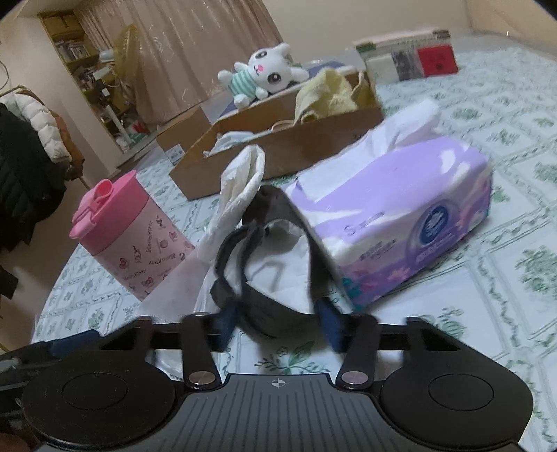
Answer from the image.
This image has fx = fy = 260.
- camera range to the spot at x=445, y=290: 5.6 in.
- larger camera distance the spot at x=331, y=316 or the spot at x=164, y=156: The spot at x=164, y=156.
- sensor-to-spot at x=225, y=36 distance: 59.9 in.
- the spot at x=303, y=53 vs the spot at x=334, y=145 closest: The spot at x=334, y=145.
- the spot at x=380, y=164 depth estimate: 6.1 in.
